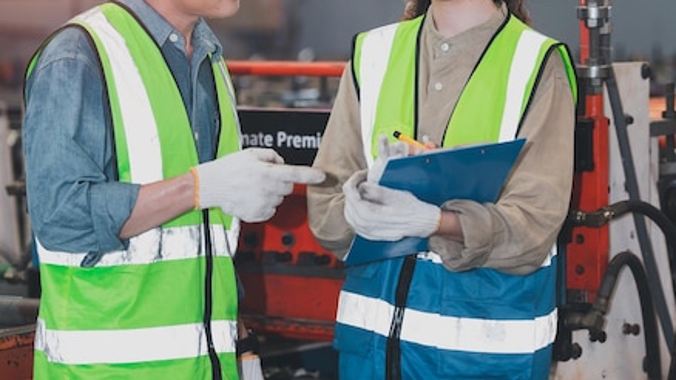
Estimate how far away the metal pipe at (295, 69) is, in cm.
388.1
